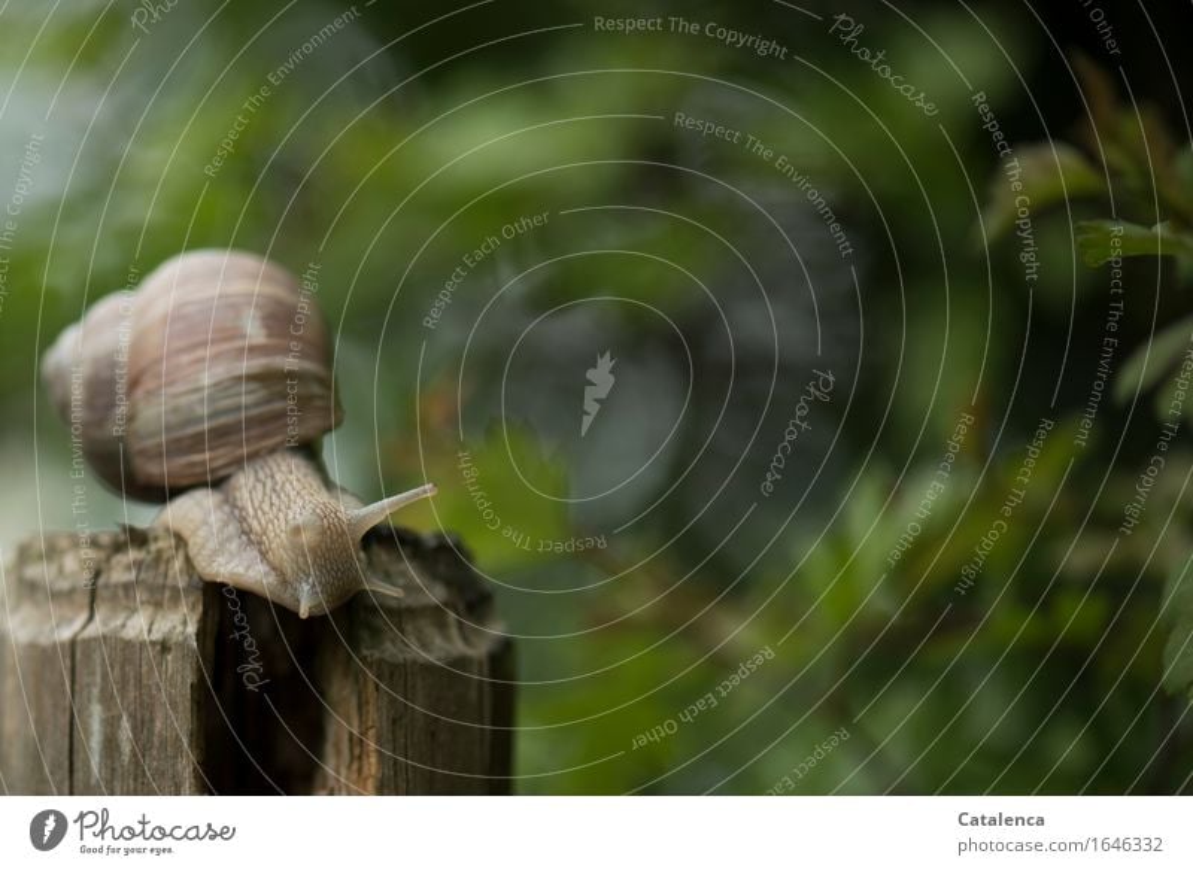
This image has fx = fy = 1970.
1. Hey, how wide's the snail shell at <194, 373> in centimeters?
4.4cm
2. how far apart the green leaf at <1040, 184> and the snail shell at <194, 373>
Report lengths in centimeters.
13.6cm
